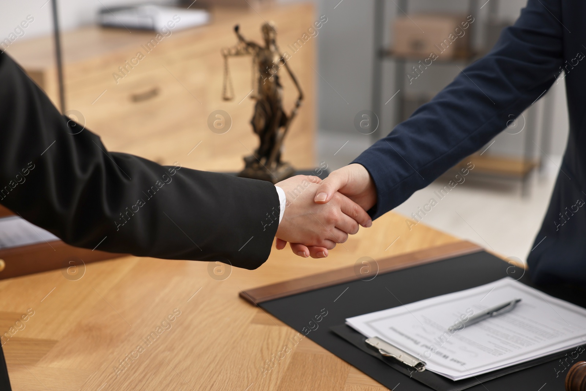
### What's the silver pen's width?
0.01 m

### Would you mind estimating how wide the lady justice statue is?
0.17 m

### Determine whether the cardboard box on shelf or the clipboard metal clip is closer to the camera.
the clipboard metal clip

